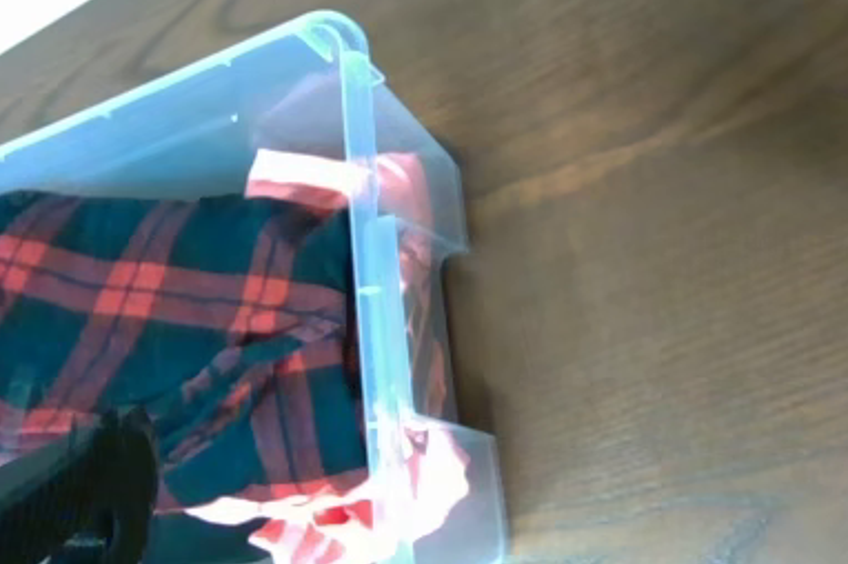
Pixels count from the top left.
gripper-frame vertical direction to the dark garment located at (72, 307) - down
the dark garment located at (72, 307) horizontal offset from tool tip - 227 millimeters to the left
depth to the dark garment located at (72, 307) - 366 millimeters
